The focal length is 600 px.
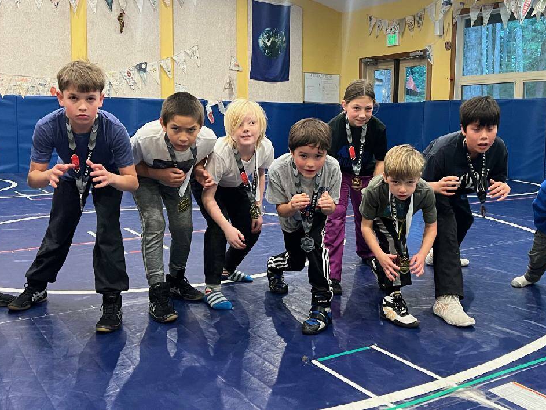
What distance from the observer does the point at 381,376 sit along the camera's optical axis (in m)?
2.38

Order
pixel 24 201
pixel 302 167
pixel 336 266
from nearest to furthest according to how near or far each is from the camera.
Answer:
pixel 302 167, pixel 336 266, pixel 24 201

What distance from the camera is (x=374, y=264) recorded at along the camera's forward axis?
10.4ft

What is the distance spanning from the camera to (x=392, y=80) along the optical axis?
44.4 feet

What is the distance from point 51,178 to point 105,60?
923cm

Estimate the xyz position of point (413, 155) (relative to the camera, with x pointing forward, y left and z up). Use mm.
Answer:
(2879, -670, 235)

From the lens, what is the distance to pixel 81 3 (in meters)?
10.9

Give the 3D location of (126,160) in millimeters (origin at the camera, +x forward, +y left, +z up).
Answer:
(2947, 723, 217)

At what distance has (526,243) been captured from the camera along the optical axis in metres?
4.92

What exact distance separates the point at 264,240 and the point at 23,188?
498 cm

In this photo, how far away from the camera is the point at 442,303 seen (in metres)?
3.15

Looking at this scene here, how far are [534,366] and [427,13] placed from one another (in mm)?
10940

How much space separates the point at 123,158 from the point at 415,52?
10.9 metres

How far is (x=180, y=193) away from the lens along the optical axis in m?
3.20

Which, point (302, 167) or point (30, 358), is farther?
point (302, 167)

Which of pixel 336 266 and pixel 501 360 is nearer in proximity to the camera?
pixel 501 360

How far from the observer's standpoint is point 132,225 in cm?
565

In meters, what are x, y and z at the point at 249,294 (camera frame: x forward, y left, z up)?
(3.54, 0.14, -0.53)

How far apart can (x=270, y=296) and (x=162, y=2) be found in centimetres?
970

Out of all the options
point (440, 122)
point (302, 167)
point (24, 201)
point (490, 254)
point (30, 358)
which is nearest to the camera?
point (30, 358)

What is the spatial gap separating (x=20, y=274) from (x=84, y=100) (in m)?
1.65

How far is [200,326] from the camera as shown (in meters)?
2.97
